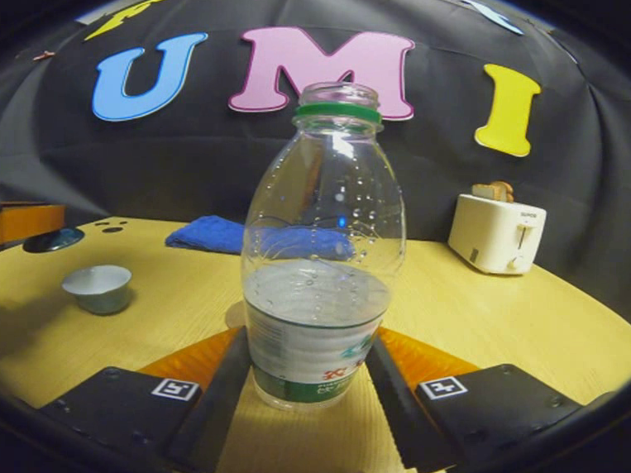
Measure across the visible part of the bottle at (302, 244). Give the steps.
Physical size ≈ 6.5 cm
Edge pixels: (244, 237), (403, 256)
Size in the image = √((403 - 244)² + (256 - 237)²) = 160 px
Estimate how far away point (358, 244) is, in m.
0.088
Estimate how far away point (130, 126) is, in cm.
44.0
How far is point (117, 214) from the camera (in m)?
0.556
